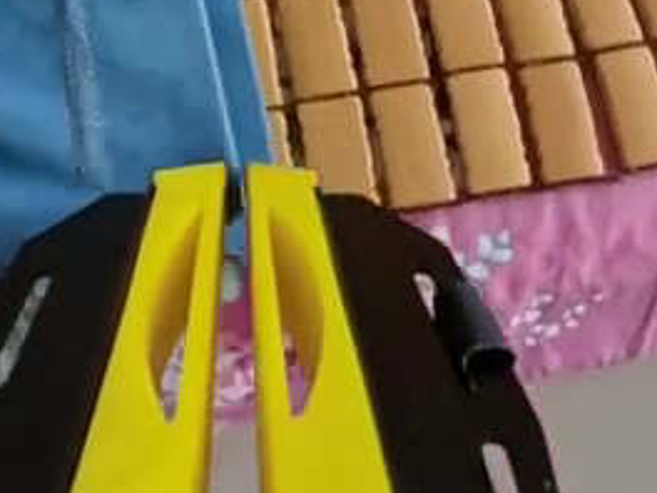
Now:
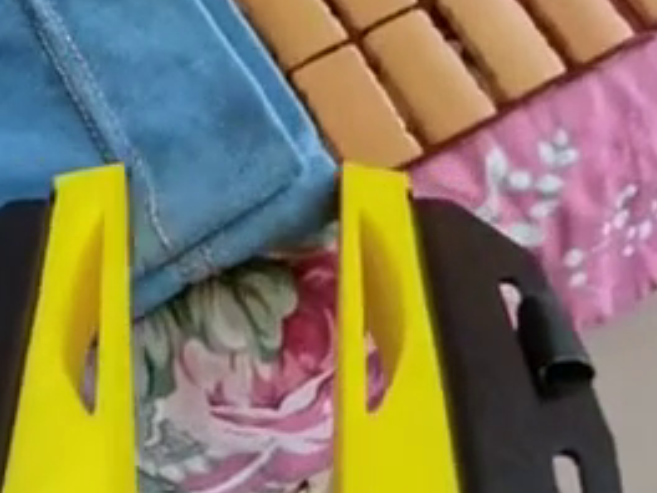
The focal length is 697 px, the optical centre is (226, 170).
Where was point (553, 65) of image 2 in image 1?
[522, 175]
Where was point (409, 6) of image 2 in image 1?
[420, 78]
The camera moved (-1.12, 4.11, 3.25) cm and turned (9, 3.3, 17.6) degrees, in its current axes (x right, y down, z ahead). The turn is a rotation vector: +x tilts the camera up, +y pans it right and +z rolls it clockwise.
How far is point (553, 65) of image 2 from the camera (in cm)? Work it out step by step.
Match in image 1: (522, 175)
Lens distortion: too large to triangulate
Depth ~ 20.2 cm
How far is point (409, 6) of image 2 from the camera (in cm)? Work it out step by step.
Match in image 1: (420, 78)
Lens distortion: small
Corrected for the turn = (420, 78) rotated by (-9, -3.3, -17.6) degrees = (356, 140)
Disparity in y = 140 - 6 = 134 px
Pixels from centre = 140 - 170 = -30 px
Depth = (focal length * move down - pixels from centre * move ahead) / disparity = (697 * 4.11 - (-30) * 3.25) / 134 = (2864.67 - (-97.5)) / 134 = 2962.17 / 134 = 22.1 cm
